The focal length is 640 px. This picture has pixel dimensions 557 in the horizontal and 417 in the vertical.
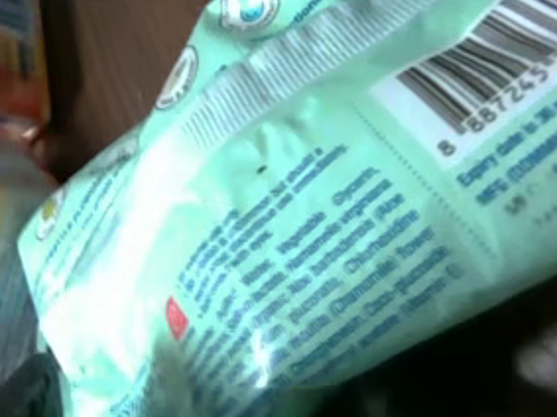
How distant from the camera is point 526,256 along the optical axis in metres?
0.075

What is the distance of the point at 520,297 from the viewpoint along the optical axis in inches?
3.52

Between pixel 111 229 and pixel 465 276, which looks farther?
pixel 111 229

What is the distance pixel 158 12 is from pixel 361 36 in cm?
7.9

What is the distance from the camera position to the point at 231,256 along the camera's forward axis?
0.280 ft

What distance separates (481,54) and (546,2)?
1.0 cm

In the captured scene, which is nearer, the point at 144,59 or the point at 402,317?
the point at 402,317

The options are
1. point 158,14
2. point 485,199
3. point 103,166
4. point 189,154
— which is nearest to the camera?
point 485,199

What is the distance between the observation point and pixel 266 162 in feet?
0.284

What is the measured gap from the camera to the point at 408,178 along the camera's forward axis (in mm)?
77

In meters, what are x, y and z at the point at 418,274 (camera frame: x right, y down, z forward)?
(0.016, 0.008, 0.077)

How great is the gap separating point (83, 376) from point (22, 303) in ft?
0.202

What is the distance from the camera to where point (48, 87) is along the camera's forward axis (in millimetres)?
182

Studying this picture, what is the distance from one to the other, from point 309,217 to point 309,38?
0.100 feet

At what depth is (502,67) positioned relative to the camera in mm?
79

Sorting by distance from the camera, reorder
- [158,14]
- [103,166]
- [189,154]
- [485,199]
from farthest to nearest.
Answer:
[158,14], [103,166], [189,154], [485,199]

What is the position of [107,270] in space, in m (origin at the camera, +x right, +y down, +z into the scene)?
(-0.027, 0.010, 0.100)

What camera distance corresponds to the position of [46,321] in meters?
0.108

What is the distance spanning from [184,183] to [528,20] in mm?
50

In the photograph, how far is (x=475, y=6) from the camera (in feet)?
0.282

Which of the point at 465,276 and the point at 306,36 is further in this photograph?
the point at 306,36

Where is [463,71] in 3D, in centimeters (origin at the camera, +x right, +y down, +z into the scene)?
(2.2, -1.7, 8.0)
